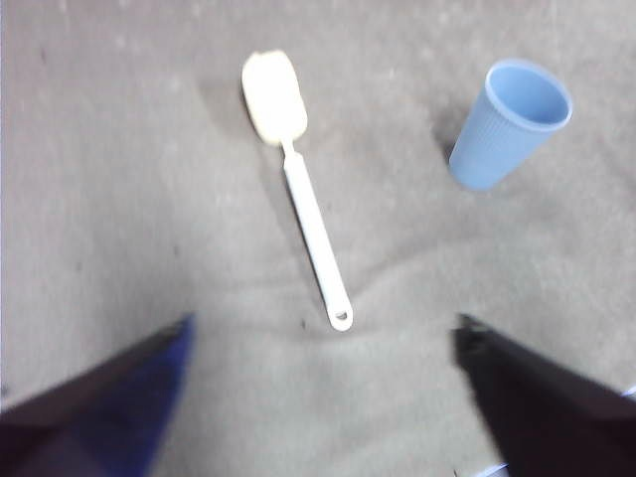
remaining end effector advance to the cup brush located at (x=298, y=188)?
Approximately 28.9 cm.
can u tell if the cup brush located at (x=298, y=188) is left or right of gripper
Left, judging by the image.
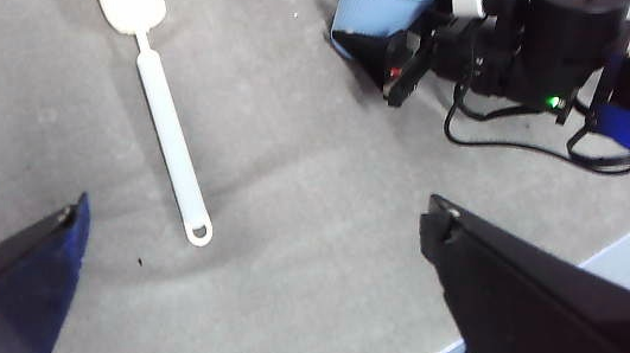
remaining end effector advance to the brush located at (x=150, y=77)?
Approximately 30.7 cm.
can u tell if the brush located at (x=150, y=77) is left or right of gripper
Left, judging by the image.
